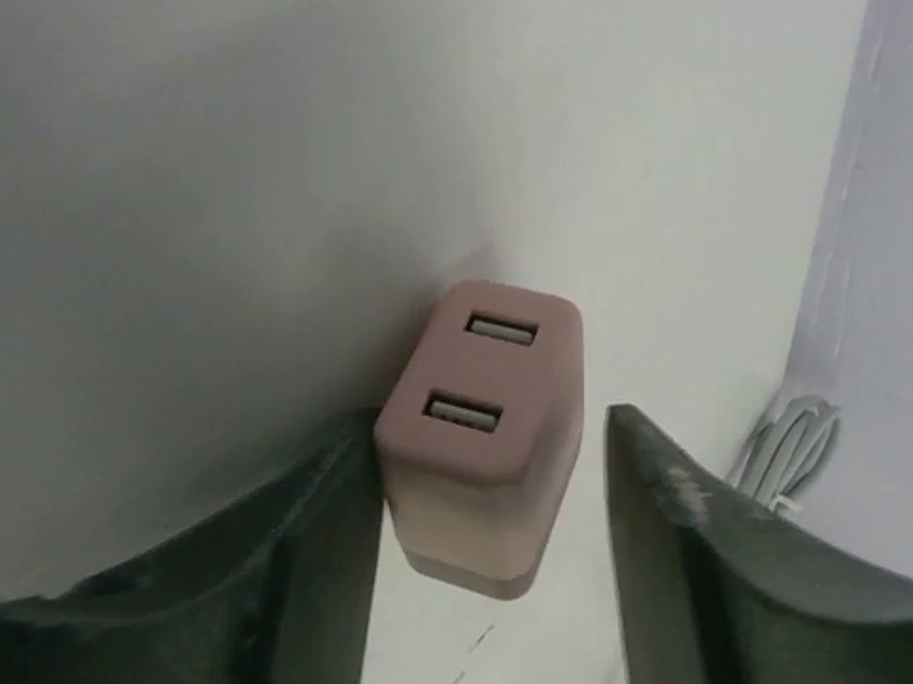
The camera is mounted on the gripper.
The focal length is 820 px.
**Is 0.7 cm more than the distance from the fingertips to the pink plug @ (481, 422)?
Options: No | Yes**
No

